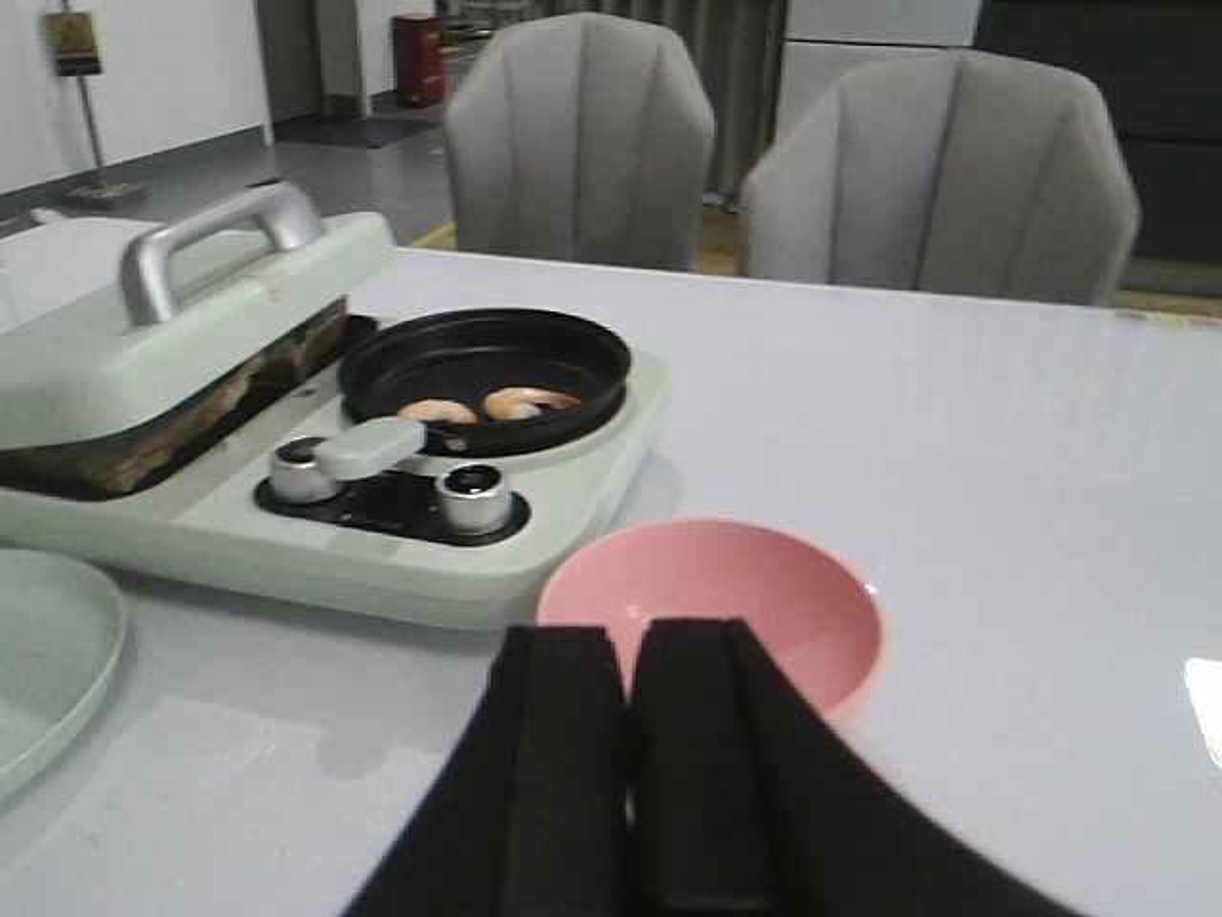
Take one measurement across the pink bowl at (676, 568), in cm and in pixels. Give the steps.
Real size ≈ 13.0 cm
Opposite edges: (548, 581), (883, 639)
Apparent size = √((883 − 548)² + (639 − 581)²) = 340 px
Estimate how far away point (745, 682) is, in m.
0.096
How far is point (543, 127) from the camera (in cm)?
173.5
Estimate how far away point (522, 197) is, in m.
1.766
